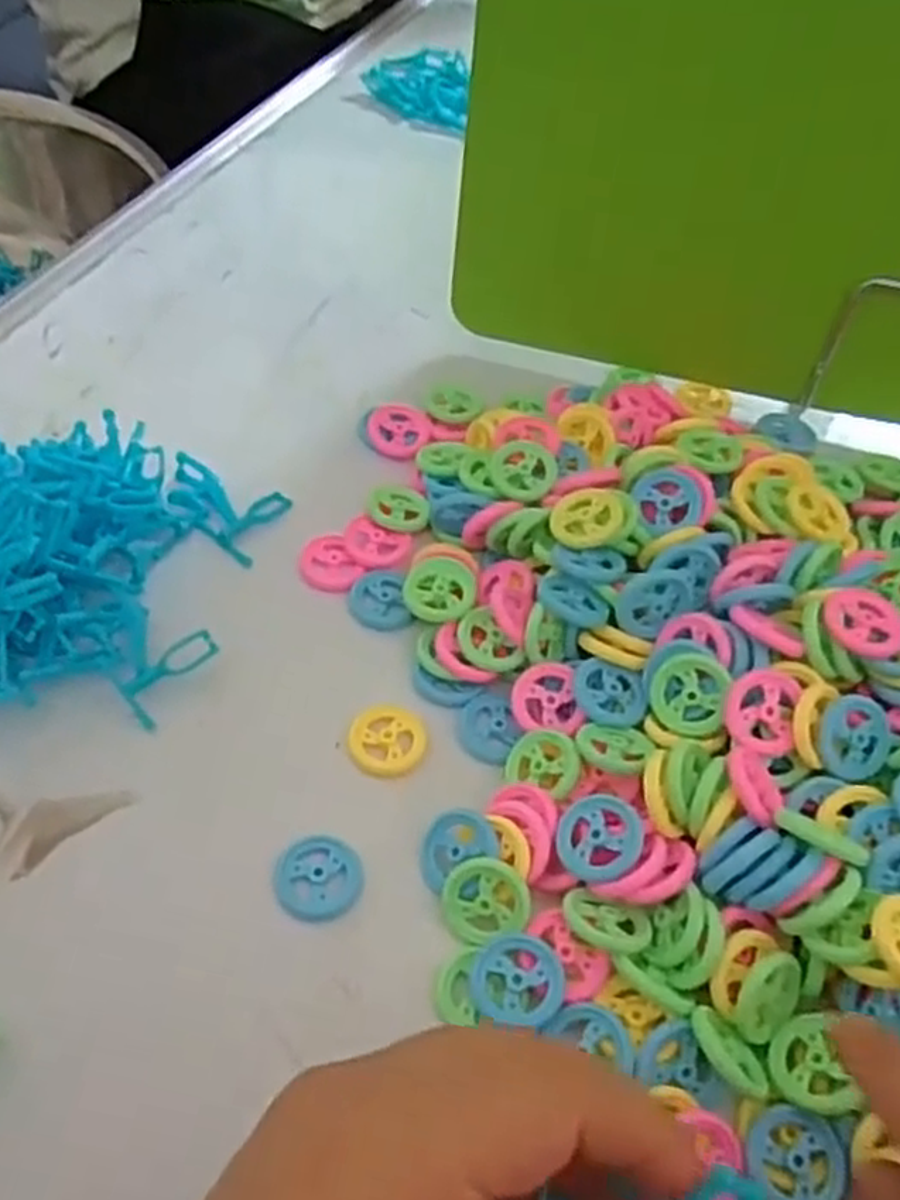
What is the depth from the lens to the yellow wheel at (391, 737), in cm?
37.8
